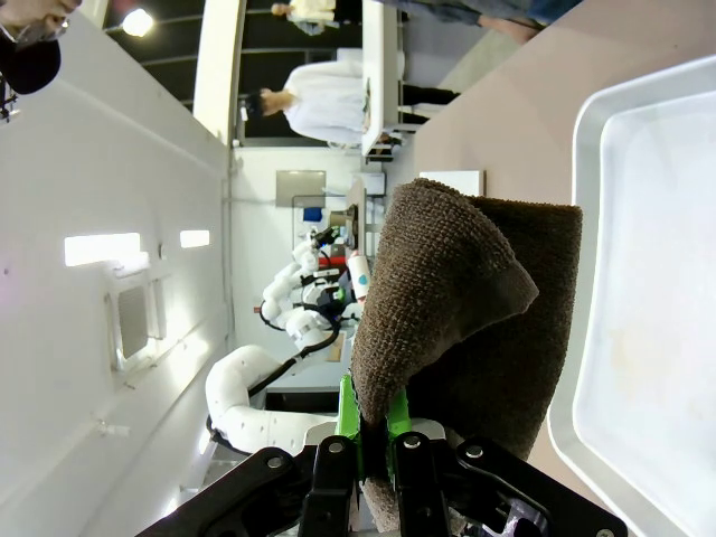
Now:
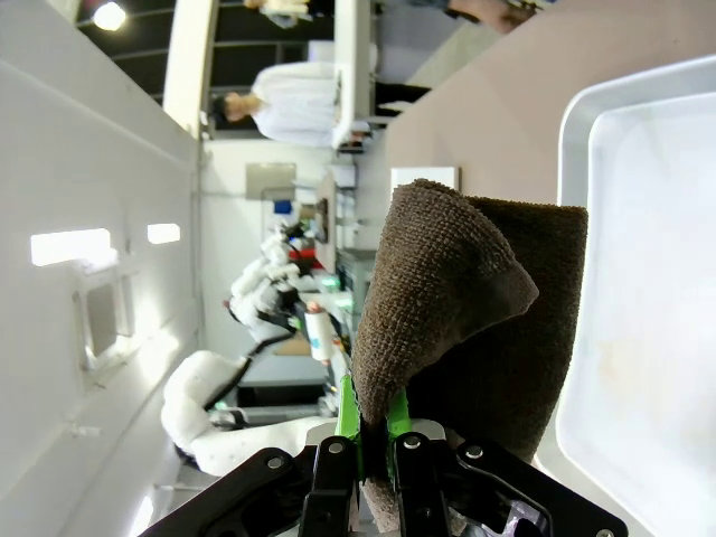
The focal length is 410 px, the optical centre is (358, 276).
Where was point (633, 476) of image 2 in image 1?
[645, 459]
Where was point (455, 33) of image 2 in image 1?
[480, 40]
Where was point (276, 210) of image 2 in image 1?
[307, 217]
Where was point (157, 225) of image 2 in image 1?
[189, 231]
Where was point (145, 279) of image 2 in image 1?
[177, 282]
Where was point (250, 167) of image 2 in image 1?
[280, 174]
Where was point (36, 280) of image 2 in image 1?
[68, 281]
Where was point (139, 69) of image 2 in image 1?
[168, 76]
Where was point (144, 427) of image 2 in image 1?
[172, 430]
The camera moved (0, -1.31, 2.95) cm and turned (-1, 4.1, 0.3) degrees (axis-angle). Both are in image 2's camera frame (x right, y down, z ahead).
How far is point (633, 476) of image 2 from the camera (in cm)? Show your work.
Match in image 1: (645, 459)
Lens distortion: too large to triangulate
Depth ≈ 25.1 cm
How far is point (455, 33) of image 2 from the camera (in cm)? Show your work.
Match in image 1: (480, 40)
Lens distortion: too large to triangulate
Depth ≈ 231.6 cm
